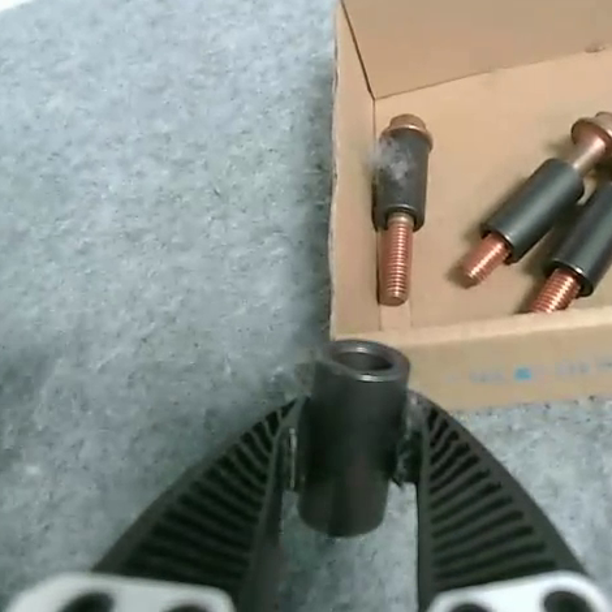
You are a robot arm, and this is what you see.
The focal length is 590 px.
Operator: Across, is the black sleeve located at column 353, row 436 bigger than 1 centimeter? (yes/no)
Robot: Yes.
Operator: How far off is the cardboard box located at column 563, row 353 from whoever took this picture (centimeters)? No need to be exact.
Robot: Close to 14 centimeters.
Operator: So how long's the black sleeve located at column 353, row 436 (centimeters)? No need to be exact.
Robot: Estimated 4 centimeters.
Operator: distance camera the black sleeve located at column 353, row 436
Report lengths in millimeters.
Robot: About 114 millimeters.
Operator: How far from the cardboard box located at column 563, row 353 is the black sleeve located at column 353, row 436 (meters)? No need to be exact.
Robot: It's about 0.06 meters.
